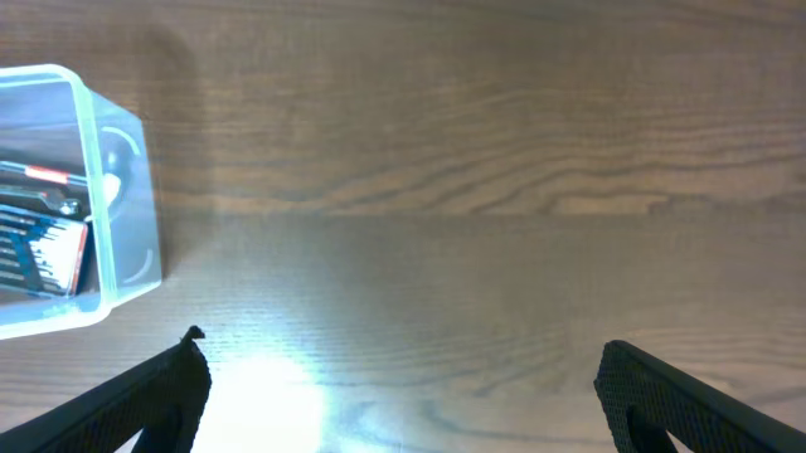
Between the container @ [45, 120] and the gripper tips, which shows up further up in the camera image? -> In the camera image, the container @ [45, 120] appears further up.
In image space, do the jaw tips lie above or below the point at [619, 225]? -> In the camera image, the jaw tips are below the point at [619, 225].
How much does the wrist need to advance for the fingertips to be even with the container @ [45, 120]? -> Approx. 305 millimeters.
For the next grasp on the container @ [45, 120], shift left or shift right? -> Left, I think.
